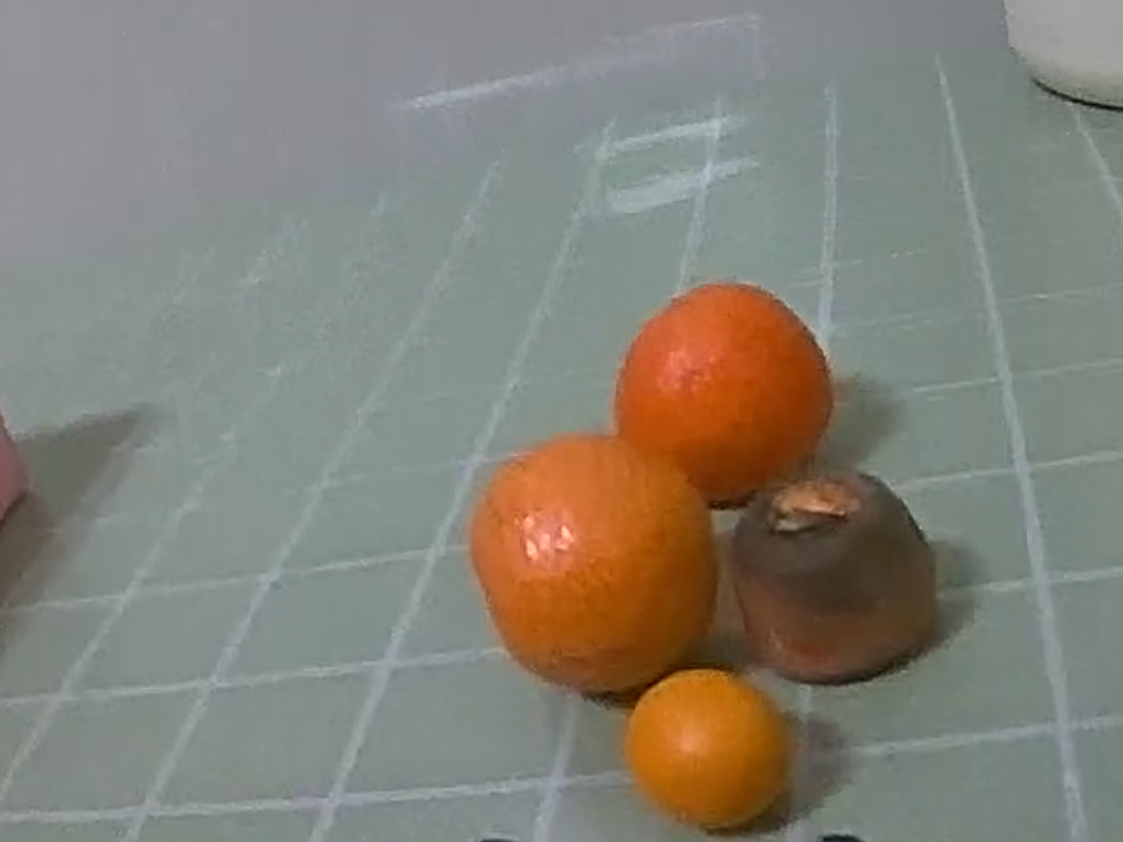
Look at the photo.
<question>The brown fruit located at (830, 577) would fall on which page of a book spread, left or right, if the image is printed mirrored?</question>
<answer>left</answer>
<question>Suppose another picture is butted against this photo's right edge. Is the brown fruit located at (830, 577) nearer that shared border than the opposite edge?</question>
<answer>yes</answer>
